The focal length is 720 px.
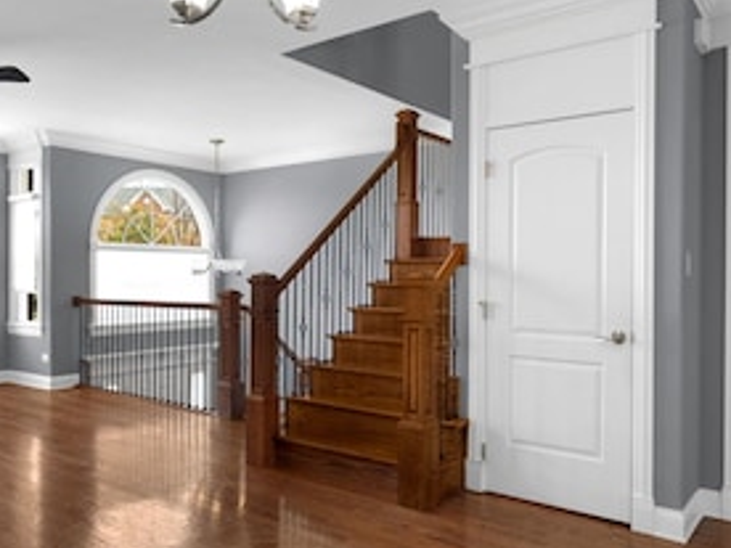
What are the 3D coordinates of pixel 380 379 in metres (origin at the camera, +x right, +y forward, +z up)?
(0.07, 4.55, -0.67)

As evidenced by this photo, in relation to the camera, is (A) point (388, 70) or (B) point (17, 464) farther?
(A) point (388, 70)

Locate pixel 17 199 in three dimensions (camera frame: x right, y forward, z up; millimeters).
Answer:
(-3764, 7472, 795)

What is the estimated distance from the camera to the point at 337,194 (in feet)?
27.3

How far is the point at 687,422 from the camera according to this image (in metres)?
3.60

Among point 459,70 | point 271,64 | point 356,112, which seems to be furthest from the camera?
point 356,112

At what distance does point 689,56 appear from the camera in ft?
11.9

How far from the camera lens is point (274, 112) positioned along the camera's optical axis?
6.57m

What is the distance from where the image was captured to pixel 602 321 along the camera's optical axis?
3.71 metres

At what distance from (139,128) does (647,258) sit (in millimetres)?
5309

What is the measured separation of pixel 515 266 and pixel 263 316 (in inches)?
67.3

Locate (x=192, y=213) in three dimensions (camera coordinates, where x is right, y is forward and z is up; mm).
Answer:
(-2303, 9260, 793)

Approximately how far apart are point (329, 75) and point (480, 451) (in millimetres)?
2902

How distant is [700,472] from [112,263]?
256 inches

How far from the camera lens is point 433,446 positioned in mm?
3824

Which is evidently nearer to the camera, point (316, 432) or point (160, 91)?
point (316, 432)

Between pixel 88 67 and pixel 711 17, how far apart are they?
393 cm

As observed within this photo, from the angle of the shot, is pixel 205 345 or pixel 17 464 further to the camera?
pixel 205 345

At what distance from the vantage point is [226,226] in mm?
9308

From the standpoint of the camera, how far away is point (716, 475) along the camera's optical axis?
380cm

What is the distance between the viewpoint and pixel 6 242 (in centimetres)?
759

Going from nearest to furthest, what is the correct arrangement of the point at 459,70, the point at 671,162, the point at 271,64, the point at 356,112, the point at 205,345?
1. the point at 671,162
2. the point at 459,70
3. the point at 271,64
4. the point at 356,112
5. the point at 205,345

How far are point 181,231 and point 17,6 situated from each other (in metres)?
5.37
